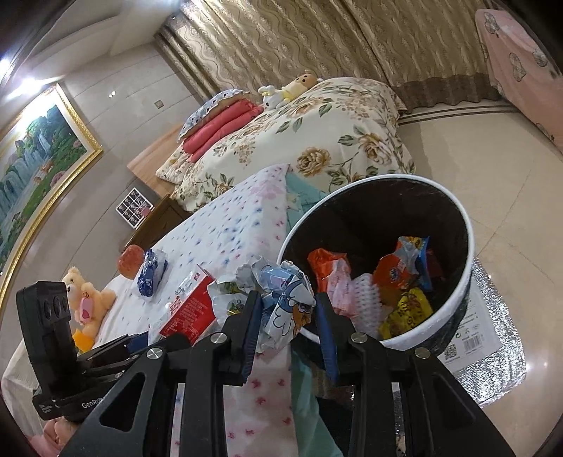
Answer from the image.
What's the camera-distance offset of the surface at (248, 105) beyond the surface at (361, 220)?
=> Approximately 0.972 metres.
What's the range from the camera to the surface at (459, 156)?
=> It's about 0.764 metres away.
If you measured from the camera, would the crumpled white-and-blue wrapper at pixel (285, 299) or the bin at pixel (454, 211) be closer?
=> the crumpled white-and-blue wrapper
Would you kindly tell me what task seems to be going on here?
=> The gripper seems to be moving crumpled wrappers between the table and the round container.
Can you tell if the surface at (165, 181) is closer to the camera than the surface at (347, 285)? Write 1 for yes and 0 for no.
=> 0
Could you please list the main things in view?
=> Gripper, wrappers, round container, table, patterned cloth, bed, pillows, soft toys, curtains, framed picture.
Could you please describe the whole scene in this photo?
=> The photo shows a bedroom seen from a tilted angle, with a bed covered in a floral spread, patterned curtains and a gold-framed picture on the wall. In the foreground, a black gripper is by a table with a patterned cloth, holding a crumpled wrapper. Beside it is a round container with a dark inside and a pale rim, holding several colourful wrappers.
